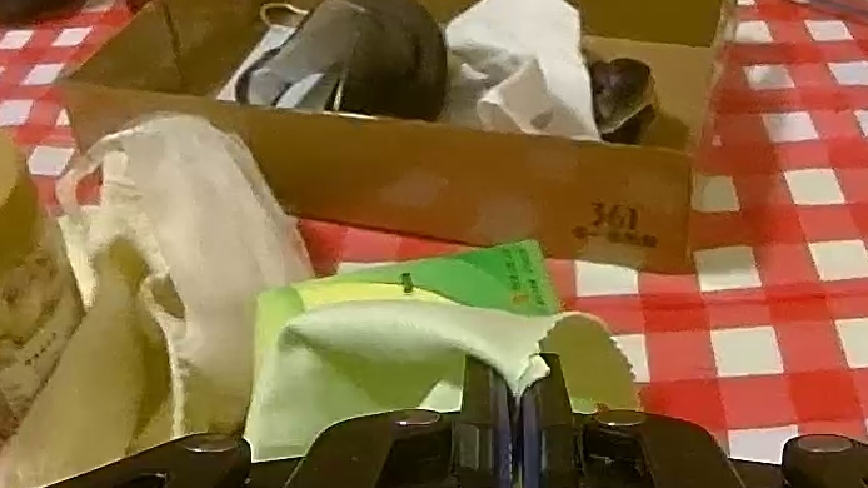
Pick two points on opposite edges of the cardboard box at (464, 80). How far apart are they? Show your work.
True size: about 34.4 cm
Opposite edges: (121, 30), (709, 116)
Size in the image = sqrt((709 - 121)^2 + (116 - 30)^2) = 594 px
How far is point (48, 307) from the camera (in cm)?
28.5
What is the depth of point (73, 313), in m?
0.301
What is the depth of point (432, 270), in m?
0.296
